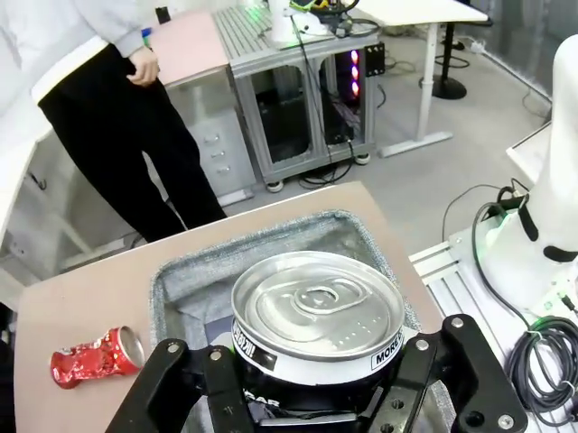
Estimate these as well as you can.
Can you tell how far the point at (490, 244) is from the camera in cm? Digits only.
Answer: 47.9
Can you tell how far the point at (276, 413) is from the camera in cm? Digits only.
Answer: 9.2
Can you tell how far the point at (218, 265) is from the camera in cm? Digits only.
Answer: 32.6
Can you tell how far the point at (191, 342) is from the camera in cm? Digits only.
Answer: 32.7
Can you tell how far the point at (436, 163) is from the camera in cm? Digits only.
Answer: 171.4
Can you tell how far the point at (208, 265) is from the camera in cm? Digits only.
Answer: 32.4
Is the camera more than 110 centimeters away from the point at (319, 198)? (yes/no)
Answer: no
